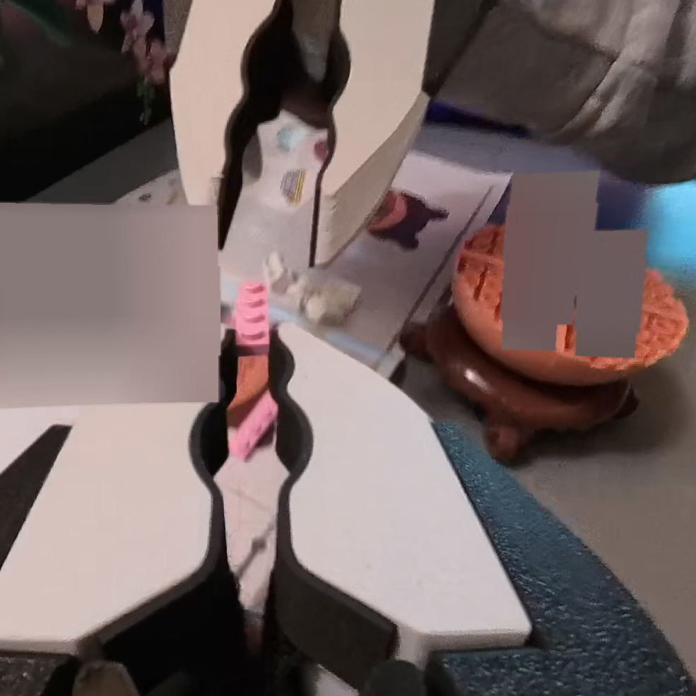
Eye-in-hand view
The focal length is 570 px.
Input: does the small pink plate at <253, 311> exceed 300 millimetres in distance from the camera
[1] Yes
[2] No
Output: 2
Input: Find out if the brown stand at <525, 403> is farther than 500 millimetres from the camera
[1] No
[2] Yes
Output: 1
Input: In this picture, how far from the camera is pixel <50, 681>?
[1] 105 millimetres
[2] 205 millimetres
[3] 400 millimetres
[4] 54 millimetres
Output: 4
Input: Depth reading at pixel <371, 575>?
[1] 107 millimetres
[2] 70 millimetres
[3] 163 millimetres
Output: 2
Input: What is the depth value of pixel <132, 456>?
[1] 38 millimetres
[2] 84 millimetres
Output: 2
